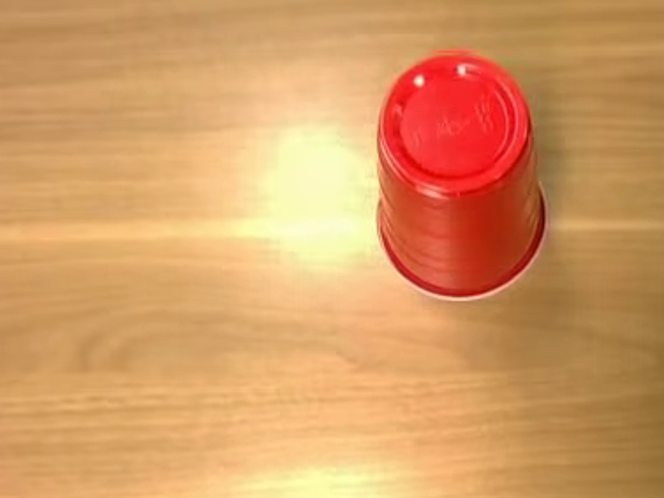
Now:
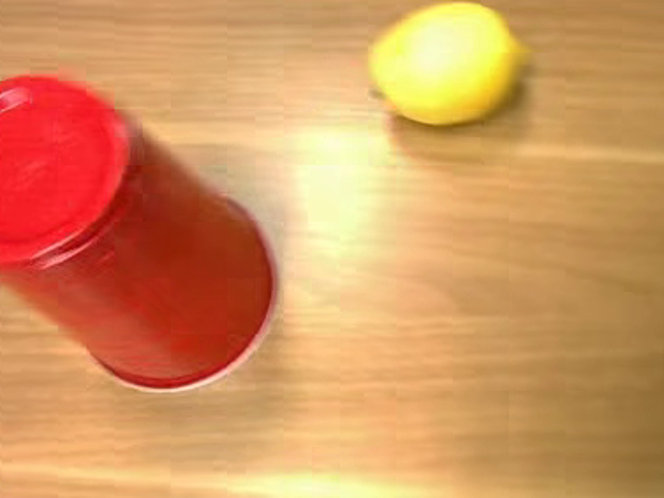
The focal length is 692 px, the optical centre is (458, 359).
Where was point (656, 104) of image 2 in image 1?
[624, 178]
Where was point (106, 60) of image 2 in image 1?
[156, 167]
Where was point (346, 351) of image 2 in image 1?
[379, 407]
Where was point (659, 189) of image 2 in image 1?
[629, 253]
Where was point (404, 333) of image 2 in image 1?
[425, 390]
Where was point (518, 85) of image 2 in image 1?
hidden
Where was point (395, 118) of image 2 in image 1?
hidden
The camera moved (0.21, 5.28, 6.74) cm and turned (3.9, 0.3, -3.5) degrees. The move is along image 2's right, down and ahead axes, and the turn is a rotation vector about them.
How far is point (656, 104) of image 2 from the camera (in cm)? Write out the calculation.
In image 1: (624, 178)
Lens distortion: small
Corrected for the turn = (624, 178) rotated by (-3.9, -0.3, 3.5) degrees = (627, 238)
Disparity in y = 238 - 104 = 134 px
Pixels from centre = 238 - 359 = -121 px
Depth = (focal length * move down - pixels from centre * move ahead) / disparity = (692 * 5.28 - (-121) * 6.74) / 134 = (3653.76 - (-815.54)) / 134 = 4469.3 / 134 = 33.4 cm
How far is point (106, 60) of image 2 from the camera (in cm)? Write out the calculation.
In image 1: (156, 167)
Lens distortion: small
Corrected for the turn = (156, 167) rotated by (-3.9, -0.3, 3.5) degrees = (168, 199)
Disparity in y = 199 - 60 = 139 px
Pixels from centre = 199 - 359 = -160 px
Depth = (focal length * move down - pixels from centre * move ahead) / disparity = (692 * 5.28 - (-160) * 6.74) / 139 = (3653.76 - (-1078.4)) / 139 = 4732.16 / 139 = 34.0 cm
